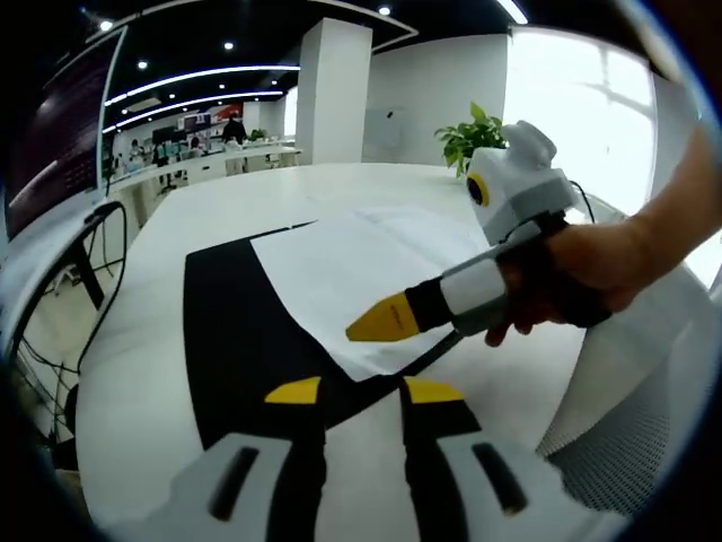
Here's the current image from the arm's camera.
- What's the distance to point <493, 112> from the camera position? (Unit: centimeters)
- That's 189.8 cm.
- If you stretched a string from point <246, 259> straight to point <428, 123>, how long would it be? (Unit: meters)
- Around 3.170 m, point to point.
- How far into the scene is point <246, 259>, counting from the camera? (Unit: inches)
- Point <246, 259> sits about 11.8 in away.
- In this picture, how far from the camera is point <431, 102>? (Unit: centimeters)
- Maybe 245.6 cm.
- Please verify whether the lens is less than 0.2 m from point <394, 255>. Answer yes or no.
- No
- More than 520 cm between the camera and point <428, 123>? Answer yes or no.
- No
